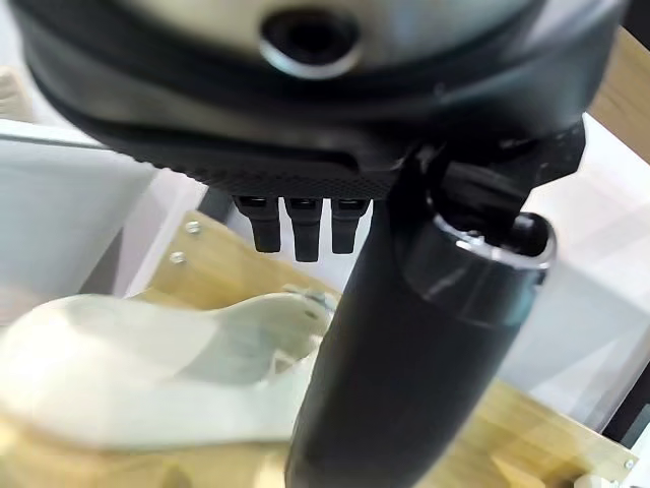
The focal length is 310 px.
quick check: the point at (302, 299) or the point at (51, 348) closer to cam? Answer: the point at (51, 348)
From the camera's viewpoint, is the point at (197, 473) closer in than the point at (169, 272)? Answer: yes
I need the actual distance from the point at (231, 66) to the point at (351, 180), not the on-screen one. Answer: 1.2 inches
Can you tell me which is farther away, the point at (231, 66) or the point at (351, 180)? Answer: the point at (351, 180)
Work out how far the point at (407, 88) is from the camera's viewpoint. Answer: 1.9 inches
